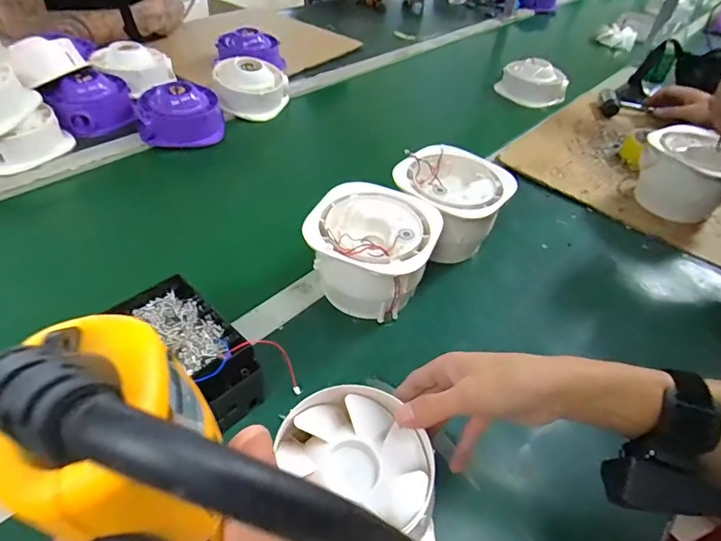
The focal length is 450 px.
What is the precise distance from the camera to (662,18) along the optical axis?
153.1cm

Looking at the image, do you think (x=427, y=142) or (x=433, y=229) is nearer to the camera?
(x=433, y=229)

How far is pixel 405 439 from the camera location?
0.340 metres

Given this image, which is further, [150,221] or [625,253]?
[150,221]

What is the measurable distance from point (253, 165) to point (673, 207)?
32.08 inches

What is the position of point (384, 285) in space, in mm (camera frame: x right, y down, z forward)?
(26, 16, 479)

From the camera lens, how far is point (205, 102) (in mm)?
783

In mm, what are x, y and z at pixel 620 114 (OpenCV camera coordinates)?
(605, -362, 1041)

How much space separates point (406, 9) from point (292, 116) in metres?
0.661

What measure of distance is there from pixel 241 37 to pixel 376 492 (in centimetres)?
96.8

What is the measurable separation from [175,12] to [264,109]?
0.427m

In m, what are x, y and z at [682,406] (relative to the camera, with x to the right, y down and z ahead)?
(0.212, 0.089, 0.296)

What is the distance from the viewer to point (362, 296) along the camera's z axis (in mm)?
495

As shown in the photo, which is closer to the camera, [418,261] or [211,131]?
[418,261]

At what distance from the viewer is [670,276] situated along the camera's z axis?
600 millimetres

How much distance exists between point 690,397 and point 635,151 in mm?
674

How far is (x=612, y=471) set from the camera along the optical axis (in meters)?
0.321

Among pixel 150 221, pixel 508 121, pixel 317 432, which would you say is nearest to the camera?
pixel 317 432

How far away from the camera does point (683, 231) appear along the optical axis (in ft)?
2.118

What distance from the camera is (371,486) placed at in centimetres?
32.1

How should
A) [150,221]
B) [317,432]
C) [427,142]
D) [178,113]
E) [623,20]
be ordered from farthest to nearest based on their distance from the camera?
[623,20]
[427,142]
[150,221]
[178,113]
[317,432]

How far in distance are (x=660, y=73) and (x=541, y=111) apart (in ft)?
1.907

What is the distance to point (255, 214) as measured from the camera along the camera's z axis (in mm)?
1045
